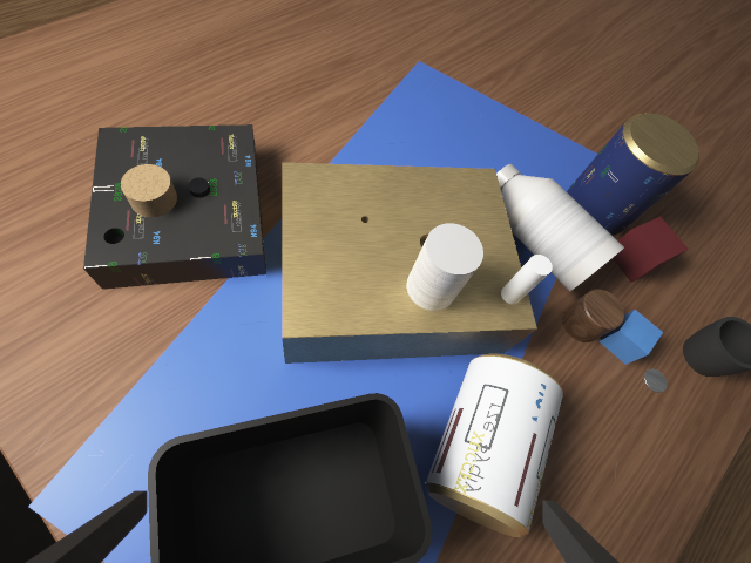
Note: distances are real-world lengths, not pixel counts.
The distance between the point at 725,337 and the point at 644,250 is 0.112 meters.
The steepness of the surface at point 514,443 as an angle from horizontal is 1 deg.
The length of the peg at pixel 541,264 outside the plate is 0.051 meters.
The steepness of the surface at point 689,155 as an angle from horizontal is 0 deg.
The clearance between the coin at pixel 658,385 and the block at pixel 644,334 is 0.018 meters.
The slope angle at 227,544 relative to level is 0 deg.
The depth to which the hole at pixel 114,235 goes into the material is 0.013 meters.
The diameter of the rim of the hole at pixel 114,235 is 0.015 meters.
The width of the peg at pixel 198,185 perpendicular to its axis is 0.017 meters.
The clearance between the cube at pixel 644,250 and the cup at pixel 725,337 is 0.069 meters.
